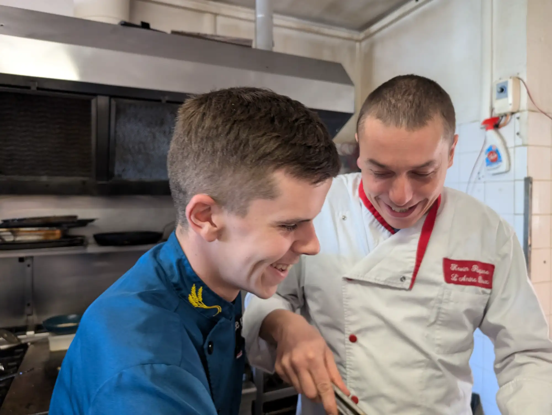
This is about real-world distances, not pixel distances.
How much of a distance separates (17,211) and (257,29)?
135 centimetres

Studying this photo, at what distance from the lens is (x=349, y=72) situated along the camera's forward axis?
231cm

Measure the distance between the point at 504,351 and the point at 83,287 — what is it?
67.8 inches

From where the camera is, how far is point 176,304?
556 millimetres

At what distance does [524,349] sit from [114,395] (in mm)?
735

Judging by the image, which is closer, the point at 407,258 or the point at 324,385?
the point at 324,385

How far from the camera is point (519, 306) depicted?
748 millimetres

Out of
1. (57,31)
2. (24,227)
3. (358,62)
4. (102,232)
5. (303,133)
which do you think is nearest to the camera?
(303,133)

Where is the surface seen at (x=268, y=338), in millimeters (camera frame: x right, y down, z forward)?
(-15, 264, 755)

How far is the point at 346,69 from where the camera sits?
230 centimetres

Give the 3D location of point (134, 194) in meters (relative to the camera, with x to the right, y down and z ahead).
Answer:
(-0.70, -0.06, 1.85)

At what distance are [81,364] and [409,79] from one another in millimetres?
777

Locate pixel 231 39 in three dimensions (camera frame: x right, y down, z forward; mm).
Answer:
(-188, -713, 1593)

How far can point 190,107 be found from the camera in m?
0.60

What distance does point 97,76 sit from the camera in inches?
53.1

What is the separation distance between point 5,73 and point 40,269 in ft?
2.89

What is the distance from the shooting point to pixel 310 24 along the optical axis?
2.15m

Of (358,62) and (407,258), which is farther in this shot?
(358,62)

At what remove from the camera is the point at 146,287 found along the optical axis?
54 cm

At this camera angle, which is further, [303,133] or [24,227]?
[24,227]

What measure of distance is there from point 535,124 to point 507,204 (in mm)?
314

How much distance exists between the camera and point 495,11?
149cm

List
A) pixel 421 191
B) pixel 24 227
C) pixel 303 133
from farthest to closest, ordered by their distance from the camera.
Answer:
pixel 24 227
pixel 421 191
pixel 303 133
